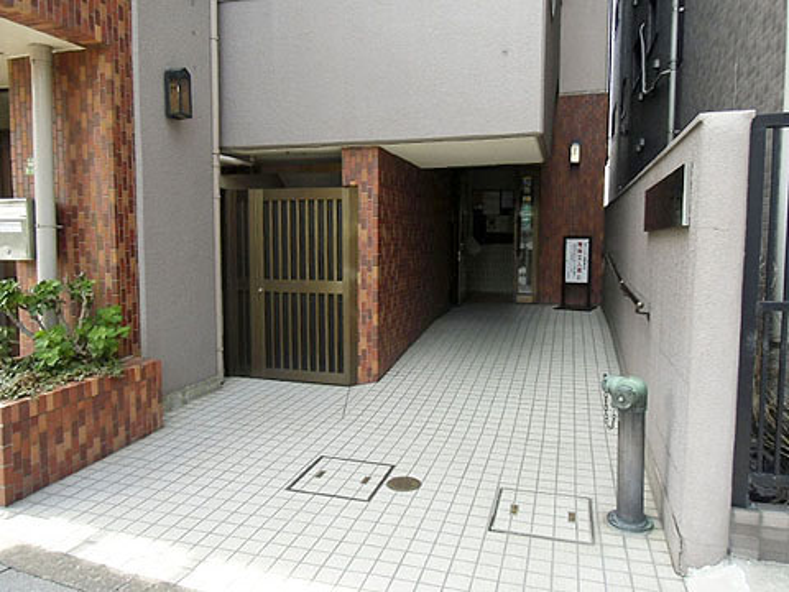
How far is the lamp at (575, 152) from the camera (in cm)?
770.5
